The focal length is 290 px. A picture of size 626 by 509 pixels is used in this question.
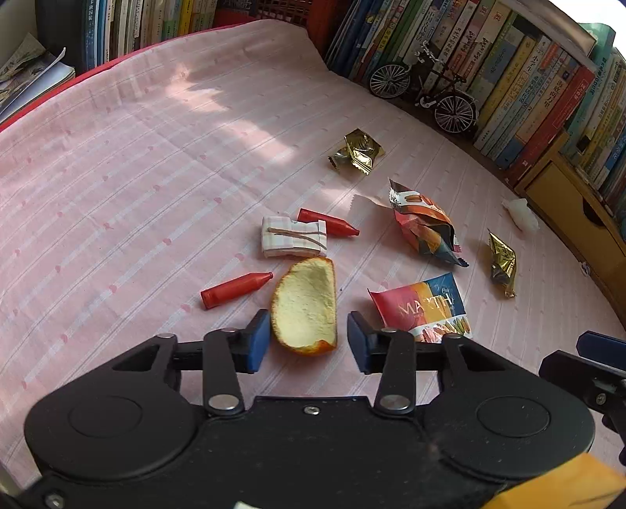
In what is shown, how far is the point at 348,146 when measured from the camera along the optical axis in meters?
0.247

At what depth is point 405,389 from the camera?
6.4cm

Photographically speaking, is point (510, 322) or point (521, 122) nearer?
point (510, 322)

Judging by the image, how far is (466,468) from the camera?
0.036 m

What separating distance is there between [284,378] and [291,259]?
0.078 m

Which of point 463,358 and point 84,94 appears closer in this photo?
point 463,358

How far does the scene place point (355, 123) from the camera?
0.315 m

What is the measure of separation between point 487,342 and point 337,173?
197mm

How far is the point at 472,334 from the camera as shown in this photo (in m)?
0.200

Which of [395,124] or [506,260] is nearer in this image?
[506,260]

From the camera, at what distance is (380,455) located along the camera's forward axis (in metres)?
0.044

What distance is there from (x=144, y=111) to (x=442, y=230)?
0.998ft

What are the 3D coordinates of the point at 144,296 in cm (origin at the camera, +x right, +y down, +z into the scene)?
(-10.2, 3.0, 15.6)

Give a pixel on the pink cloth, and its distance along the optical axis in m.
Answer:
(117,176), 0.194 m

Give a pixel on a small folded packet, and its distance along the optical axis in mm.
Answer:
[292, 237], 190 mm

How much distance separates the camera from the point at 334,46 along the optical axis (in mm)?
375

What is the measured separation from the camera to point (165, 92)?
263mm

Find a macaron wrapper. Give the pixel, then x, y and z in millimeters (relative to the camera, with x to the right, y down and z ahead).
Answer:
(423,305), at (74, 39, 181)

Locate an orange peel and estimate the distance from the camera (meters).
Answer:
(307,304), 0.157 meters

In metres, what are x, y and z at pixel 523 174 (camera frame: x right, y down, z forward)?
(0.322, -0.110, 0.348)

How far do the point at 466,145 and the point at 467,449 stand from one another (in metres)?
0.459
